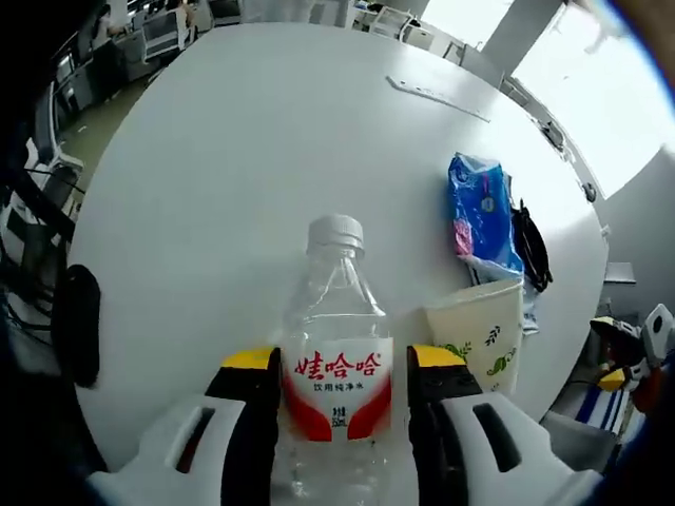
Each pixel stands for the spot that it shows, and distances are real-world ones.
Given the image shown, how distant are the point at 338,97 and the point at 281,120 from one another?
0.097 meters

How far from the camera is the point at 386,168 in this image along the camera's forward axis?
0.677 feet

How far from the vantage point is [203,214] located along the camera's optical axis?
5.58 inches

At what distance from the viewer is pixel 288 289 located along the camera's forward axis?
0.457 ft

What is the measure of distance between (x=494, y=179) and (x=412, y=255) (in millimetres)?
126

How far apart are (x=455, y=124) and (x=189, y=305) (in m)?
0.430

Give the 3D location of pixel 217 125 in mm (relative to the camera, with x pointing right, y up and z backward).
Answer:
(-132, 131, -178)

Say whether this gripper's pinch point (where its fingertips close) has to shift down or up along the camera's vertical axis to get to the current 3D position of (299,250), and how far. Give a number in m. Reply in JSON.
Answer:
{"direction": "up", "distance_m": 0.051}

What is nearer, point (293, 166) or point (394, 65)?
point (293, 166)

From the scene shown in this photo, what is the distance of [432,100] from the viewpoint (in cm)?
32.6

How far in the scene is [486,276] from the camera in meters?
0.157

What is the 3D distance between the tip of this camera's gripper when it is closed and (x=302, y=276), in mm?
47

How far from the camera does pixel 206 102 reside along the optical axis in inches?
7.46

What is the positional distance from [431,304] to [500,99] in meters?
1.093

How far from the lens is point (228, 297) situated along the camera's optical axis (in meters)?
0.127

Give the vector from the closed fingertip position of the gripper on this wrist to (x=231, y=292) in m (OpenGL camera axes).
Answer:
(-0.070, 0.024, -0.004)

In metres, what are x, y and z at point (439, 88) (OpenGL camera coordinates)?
(0.220, 0.379, -0.380)

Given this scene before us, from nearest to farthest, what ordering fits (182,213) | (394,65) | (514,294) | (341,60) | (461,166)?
(514,294) → (182,213) → (461,166) → (341,60) → (394,65)

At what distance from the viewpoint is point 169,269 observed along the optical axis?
12.0 centimetres

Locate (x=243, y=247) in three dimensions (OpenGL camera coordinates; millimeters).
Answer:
(-69, 3, -142)

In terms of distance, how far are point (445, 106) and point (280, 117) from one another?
1.064ft

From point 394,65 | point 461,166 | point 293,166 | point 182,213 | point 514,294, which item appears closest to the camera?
point 514,294

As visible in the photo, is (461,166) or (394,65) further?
(394,65)

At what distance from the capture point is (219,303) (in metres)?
0.124

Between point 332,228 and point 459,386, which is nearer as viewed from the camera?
point 459,386

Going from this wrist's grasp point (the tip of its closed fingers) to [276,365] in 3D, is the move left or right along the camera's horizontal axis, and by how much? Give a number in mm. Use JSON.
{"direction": "left", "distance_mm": 30}

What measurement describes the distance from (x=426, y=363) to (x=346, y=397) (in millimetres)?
39
